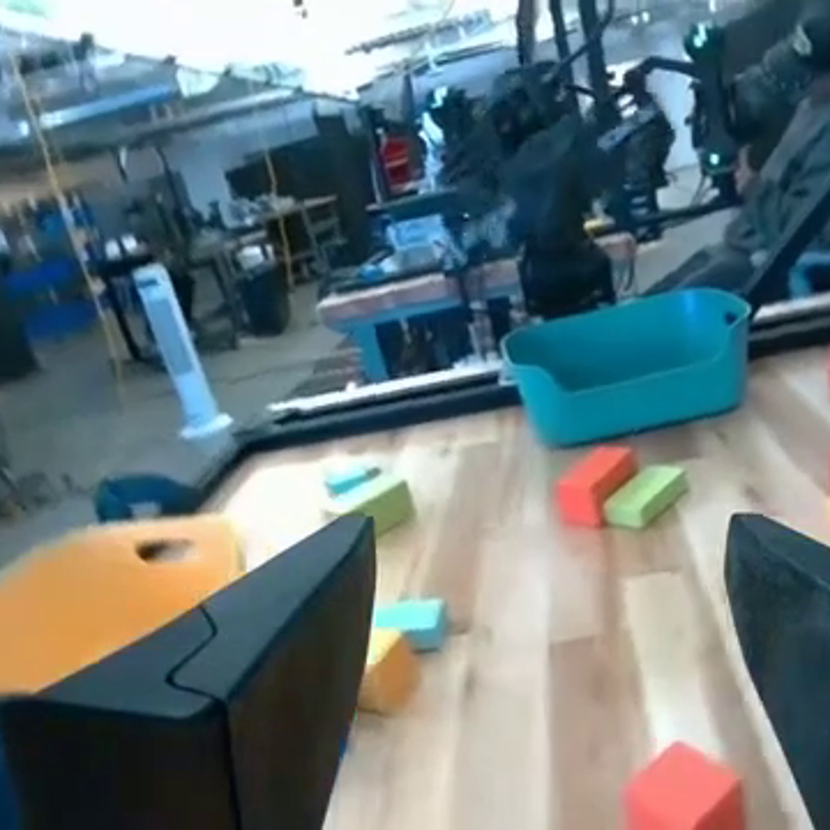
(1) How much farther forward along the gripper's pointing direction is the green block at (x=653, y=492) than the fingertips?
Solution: Roughly 0.351 meters.
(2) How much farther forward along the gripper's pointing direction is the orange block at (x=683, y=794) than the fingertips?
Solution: Roughly 0.099 meters.
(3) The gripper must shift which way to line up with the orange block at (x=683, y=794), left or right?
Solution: Hmm, right.
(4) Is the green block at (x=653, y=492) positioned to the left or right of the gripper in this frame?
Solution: The green block at (x=653, y=492)? right.
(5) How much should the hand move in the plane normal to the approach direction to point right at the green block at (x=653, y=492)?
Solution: The gripper should go 0.095 meters right and 0.156 meters down.
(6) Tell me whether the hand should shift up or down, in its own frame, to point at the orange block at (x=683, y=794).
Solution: The gripper should go down.
